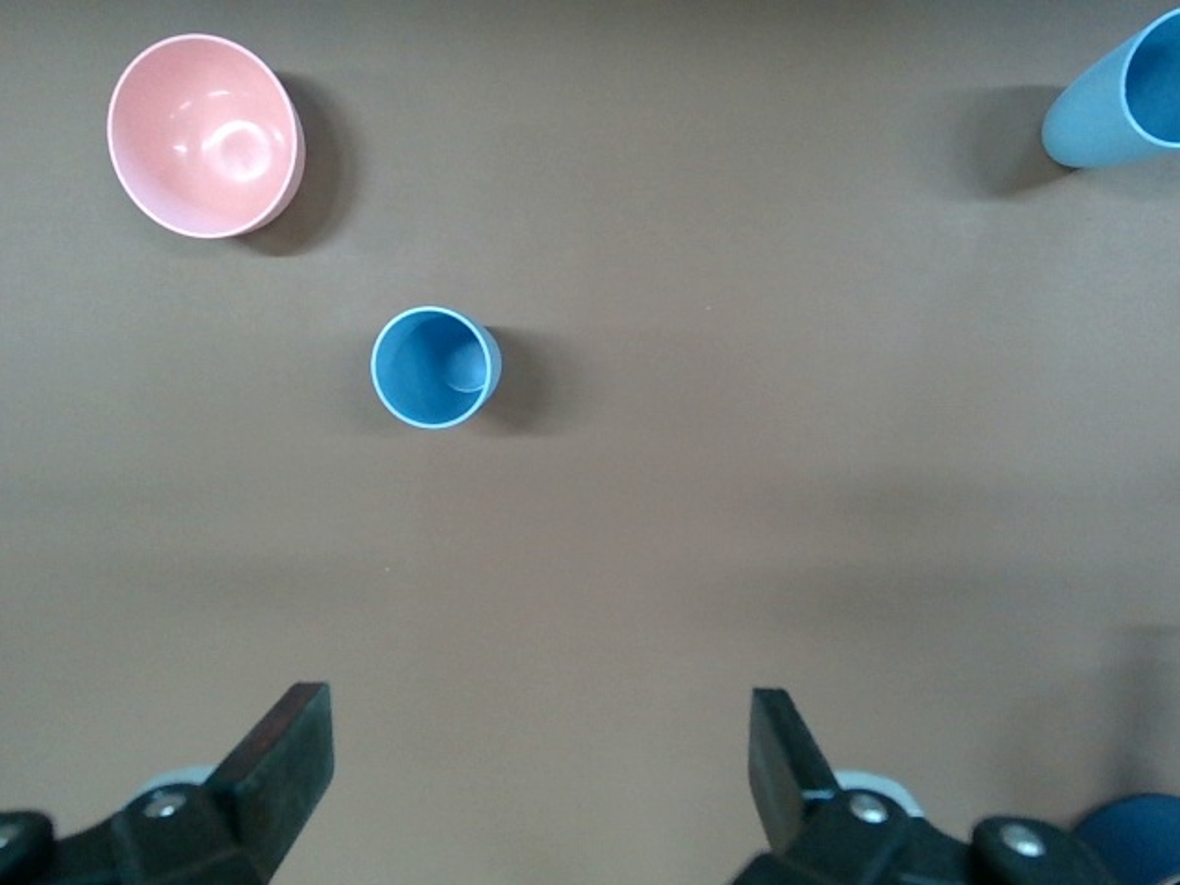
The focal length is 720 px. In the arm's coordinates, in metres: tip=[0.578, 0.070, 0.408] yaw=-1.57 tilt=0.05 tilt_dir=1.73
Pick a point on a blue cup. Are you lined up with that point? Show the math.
Blue cup: pixel (436, 360)
Where the gripper would land: (603, 456)
Offset right in the image ≈ -0.129 m
Offset up in the image ≈ 0.078 m
Image right, in the arm's axes = (cos(yaw), sin(yaw)) = (cos(-1.57), sin(-1.57)) = (0.001, -1.000)
Image up, in the arm's axes = (-sin(yaw), cos(yaw)) = (1.000, 0.001)
Move = offset right · image right + offset up · image up = -0.129 · (0.001, -1.000) + 0.078 · (1.000, 0.001) = (0.078, 0.129) m
Target = tip + move = (0.578, 0.070) + (0.078, 0.129) = (0.656, 0.199) m
Distance to move = √(0.078² + 0.129²) = 0.151 m
Lined up (within 0.02 m)? 0.151 ≥ 0.02, so no
